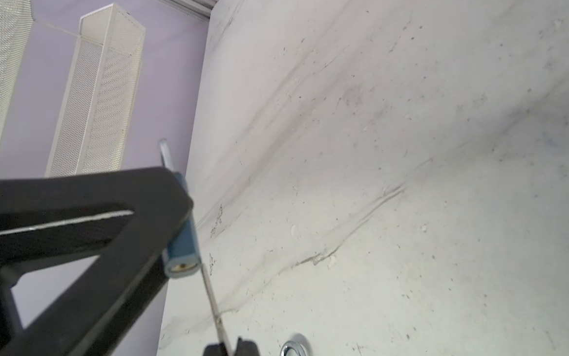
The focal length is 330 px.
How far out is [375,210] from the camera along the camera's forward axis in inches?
9.52

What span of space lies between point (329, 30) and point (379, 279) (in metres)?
0.217

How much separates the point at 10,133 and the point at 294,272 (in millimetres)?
502

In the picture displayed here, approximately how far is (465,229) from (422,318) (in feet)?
0.172

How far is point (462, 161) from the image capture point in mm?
203

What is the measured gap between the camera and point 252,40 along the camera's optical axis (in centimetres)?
46.7

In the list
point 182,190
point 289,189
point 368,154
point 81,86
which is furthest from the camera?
point 81,86

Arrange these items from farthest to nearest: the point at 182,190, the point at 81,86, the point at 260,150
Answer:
the point at 81,86
the point at 260,150
the point at 182,190

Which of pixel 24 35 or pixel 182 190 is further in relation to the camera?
pixel 24 35

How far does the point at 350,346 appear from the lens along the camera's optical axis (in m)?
0.236

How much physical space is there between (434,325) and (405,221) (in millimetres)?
56

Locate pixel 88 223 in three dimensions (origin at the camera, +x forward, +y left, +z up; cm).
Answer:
(8.8, 5.7, -1.3)

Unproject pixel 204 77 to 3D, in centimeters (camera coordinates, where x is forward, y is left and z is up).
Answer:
(61.7, 15.6, 18.3)

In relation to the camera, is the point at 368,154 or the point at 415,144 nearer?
the point at 415,144

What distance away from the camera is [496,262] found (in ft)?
0.590

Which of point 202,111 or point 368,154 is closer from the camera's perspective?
point 368,154

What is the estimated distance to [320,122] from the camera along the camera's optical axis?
0.309 metres

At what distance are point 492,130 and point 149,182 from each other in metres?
0.181

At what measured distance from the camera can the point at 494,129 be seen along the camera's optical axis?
193mm

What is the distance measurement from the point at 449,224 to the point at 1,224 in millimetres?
205

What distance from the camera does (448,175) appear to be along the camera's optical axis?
0.680 ft

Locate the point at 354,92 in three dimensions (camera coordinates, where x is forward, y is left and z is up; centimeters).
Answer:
(28.1, -5.4, 6.6)

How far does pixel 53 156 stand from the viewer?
0.488 meters
